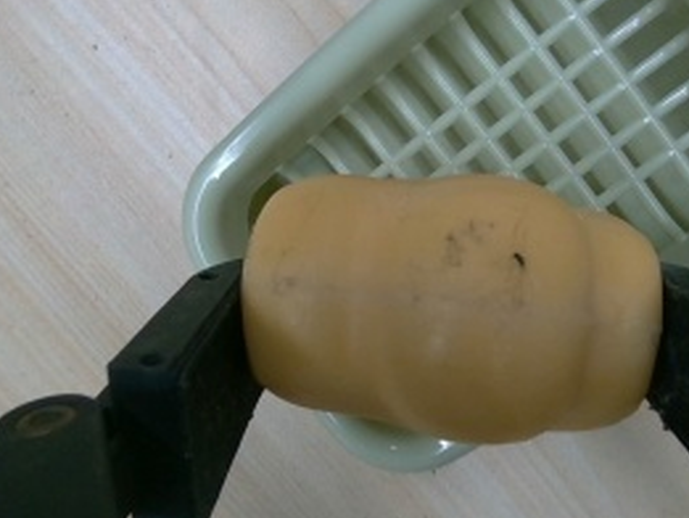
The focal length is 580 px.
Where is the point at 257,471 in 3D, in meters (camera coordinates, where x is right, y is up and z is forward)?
(-0.025, -0.063, 0.173)

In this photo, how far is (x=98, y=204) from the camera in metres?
0.17

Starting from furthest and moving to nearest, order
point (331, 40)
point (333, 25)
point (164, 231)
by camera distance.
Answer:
point (164, 231), point (333, 25), point (331, 40)

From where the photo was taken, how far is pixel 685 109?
11.5 centimetres

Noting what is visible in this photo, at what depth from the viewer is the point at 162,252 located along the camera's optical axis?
0.17 metres

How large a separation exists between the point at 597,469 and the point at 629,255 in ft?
0.31

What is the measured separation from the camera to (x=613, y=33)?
0.375 feet

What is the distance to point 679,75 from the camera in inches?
4.48

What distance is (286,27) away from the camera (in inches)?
5.66

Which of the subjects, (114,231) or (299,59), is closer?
(299,59)

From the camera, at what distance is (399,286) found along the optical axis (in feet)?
0.23

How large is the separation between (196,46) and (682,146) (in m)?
0.12

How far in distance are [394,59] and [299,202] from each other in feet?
0.17

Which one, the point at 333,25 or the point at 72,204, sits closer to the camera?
the point at 333,25

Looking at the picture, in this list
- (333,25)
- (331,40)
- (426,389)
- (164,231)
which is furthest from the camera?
(164,231)

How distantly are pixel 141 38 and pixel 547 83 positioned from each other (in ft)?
0.34

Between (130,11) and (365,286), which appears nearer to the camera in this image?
(365,286)

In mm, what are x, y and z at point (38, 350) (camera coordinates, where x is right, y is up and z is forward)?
(-91, -28, 181)

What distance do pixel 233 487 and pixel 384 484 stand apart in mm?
46

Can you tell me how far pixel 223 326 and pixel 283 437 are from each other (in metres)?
0.10

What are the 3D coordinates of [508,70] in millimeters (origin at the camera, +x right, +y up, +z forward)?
(36, 41, 121)

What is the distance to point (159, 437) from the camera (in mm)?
70

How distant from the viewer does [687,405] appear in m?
0.08
